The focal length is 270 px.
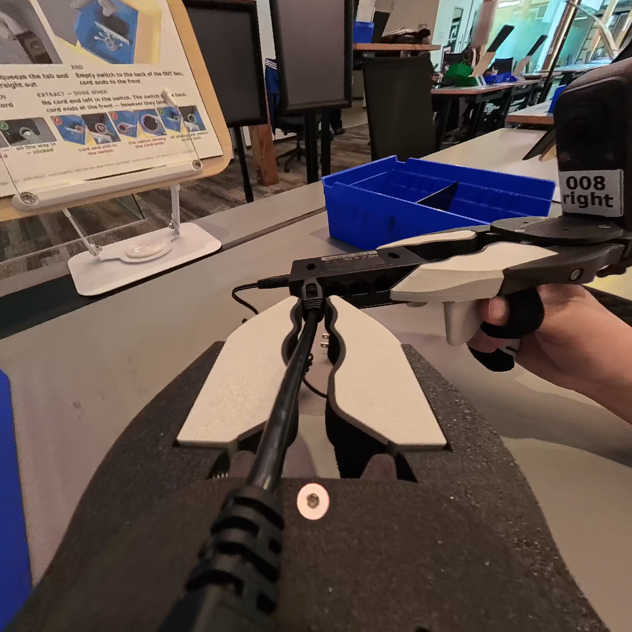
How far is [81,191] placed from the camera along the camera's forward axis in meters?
0.31

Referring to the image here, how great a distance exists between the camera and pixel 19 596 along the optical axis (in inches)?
5.94

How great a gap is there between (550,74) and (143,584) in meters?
6.83

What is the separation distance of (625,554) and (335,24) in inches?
45.59

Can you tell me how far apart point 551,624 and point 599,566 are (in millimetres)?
216

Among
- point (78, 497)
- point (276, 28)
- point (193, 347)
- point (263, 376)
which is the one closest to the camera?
point (263, 376)

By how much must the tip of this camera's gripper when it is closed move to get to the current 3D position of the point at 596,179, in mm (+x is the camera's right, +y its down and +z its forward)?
(171, -75, 17)

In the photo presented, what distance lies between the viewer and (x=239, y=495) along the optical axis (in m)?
0.05

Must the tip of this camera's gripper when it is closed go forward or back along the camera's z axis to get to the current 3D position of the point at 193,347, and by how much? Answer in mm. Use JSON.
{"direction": "forward", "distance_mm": 162}

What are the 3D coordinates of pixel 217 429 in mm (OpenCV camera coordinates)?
(-25, 28, 66)

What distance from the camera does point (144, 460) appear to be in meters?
0.06

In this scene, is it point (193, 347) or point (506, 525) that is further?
point (193, 347)

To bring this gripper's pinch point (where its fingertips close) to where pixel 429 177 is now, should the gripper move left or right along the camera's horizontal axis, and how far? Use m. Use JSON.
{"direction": "right", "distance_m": 0.217}

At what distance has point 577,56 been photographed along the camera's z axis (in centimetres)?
445.3

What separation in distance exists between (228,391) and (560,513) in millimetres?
247

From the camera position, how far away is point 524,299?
152 mm

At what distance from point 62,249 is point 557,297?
2.93 m

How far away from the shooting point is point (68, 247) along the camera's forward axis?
6.932 feet

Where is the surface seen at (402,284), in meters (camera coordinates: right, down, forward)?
(0.047, -0.017, 0.146)

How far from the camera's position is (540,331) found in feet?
0.59

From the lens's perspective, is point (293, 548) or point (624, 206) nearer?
point (293, 548)

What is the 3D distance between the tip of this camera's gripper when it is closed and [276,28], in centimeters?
95.2

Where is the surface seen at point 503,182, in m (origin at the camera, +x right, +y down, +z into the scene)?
(0.306, -0.219, 0.434)

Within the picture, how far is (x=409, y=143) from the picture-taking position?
4.042 feet

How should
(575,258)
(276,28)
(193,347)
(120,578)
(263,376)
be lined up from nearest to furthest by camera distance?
(120,578) → (263,376) → (575,258) → (193,347) → (276,28)

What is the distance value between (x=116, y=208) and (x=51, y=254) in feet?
3.05

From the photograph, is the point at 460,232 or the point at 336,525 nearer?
the point at 336,525
